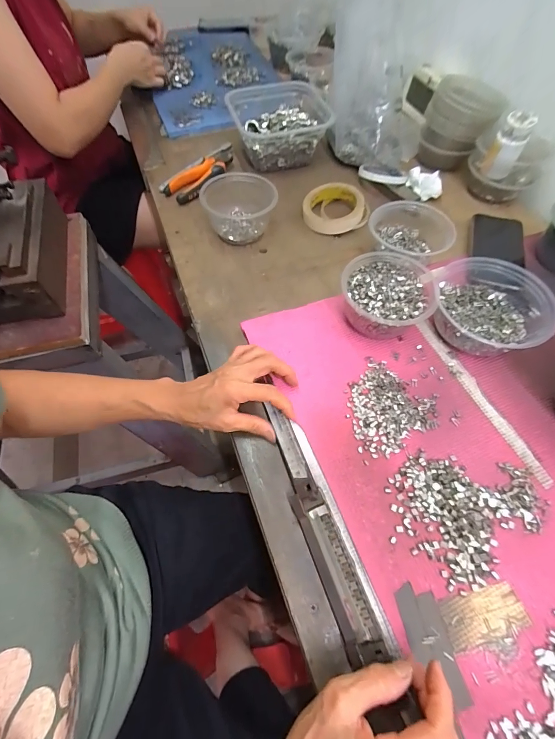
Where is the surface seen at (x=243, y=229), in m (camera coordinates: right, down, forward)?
(-0.055, -0.221, 0.533)

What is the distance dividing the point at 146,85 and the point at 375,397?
823 mm

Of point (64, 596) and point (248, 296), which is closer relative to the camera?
point (64, 596)

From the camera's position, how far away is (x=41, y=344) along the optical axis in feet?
1.586

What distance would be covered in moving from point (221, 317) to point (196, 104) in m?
0.561

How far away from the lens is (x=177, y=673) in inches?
17.03

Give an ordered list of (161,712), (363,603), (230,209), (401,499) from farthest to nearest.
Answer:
(230,209) > (161,712) > (401,499) > (363,603)

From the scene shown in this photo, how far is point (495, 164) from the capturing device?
1.832 feet

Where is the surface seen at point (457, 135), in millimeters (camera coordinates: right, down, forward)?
(311, -406, 601)

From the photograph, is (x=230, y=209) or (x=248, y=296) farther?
(x=230, y=209)

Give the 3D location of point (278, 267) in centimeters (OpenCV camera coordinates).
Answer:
(0.0, -15.7, 52.2)

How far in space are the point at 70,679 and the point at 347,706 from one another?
0.201 metres

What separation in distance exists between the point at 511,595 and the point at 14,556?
40.7 cm

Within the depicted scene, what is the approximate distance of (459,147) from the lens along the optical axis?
62.0 cm

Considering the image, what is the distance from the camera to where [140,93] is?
0.726 metres

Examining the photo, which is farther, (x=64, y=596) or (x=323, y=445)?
(x=323, y=445)

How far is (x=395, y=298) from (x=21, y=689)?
467mm

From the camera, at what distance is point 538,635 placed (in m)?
0.295

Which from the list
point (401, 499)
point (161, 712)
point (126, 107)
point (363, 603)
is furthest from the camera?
point (126, 107)

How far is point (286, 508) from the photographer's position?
35.1cm

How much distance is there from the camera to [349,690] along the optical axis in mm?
240

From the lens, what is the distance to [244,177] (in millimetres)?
526

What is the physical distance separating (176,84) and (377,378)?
0.814m
